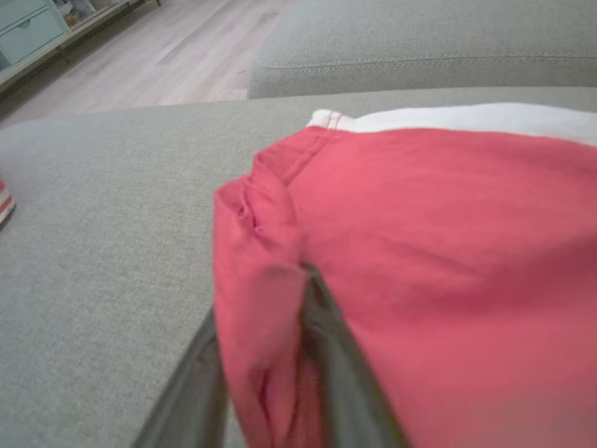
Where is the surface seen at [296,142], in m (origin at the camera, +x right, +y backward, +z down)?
(-0.002, -0.196, -0.050)

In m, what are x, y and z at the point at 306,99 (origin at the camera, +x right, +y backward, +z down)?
(0.007, -0.281, -0.109)

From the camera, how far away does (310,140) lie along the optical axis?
0.20 metres

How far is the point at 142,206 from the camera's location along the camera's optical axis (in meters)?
0.20

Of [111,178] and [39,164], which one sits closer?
[111,178]

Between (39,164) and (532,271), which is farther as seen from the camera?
(39,164)

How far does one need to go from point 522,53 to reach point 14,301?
0.51 metres

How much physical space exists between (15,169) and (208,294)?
0.989ft

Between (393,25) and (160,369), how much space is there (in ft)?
1.51

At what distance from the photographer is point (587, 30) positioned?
13.56 inches

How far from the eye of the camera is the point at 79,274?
0.559 ft

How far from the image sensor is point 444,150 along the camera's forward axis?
0.571 ft

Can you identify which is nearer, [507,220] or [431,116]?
[507,220]

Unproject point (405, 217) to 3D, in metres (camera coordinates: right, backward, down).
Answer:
(0.049, -0.148, -0.003)

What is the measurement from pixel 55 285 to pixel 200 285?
0.322ft

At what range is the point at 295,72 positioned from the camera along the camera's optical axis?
0.44m

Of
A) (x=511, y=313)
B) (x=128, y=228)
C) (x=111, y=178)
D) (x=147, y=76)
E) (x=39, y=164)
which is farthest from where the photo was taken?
(x=147, y=76)

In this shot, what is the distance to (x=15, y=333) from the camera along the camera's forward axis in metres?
0.15

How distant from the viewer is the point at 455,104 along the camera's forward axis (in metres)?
0.24

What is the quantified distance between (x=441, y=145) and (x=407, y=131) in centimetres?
2.2

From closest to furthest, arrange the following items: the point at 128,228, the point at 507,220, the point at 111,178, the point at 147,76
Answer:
1. the point at 507,220
2. the point at 128,228
3. the point at 111,178
4. the point at 147,76

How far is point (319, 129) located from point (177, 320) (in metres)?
0.14

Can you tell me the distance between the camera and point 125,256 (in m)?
0.17
